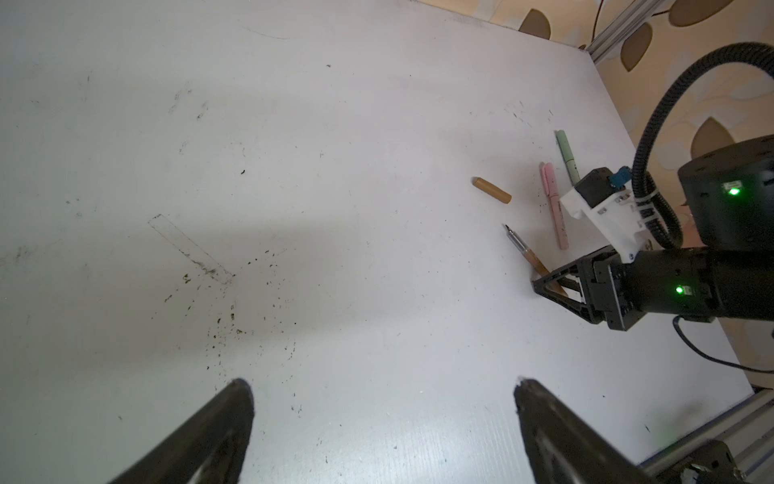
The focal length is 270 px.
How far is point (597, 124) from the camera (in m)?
0.549
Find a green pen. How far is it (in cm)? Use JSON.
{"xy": [567, 157], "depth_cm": 46.4}
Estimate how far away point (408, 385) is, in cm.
26.6
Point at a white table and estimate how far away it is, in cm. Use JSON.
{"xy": [335, 167], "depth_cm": 31.7}
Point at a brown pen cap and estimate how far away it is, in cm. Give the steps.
Pixel: (492, 190)
Edge pixels: (471, 178), (510, 200)
Apparent size = √((510 − 471)² + (200 − 178)²) = 45 px
Physical size ≈ 6.3 cm
Depth = focal length × physical size / apparent size = 270 × 6.3 / 45 = 37.8 cm
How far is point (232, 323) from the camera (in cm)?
23.4
